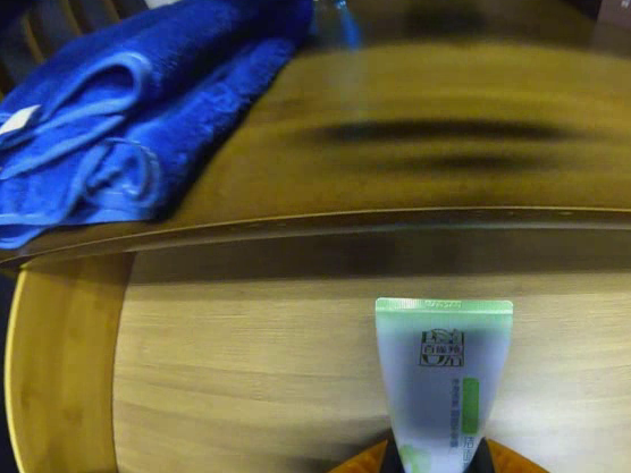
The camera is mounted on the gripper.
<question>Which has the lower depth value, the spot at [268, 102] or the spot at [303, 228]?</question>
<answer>the spot at [303, 228]</answer>
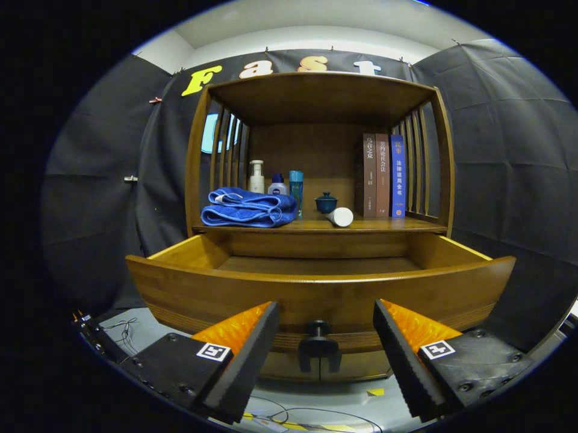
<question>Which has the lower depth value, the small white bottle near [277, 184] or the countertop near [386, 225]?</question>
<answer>the countertop</answer>
